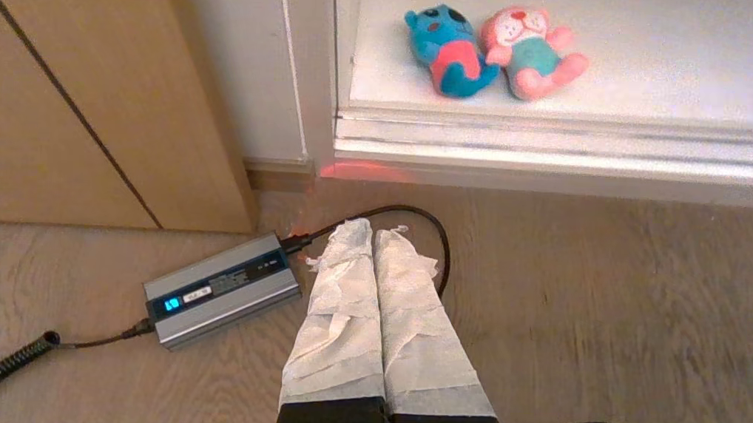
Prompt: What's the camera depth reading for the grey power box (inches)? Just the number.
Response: 29

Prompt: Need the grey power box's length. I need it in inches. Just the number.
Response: 9

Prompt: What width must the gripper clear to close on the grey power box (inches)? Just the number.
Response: 4

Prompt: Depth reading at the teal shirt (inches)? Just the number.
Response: 30

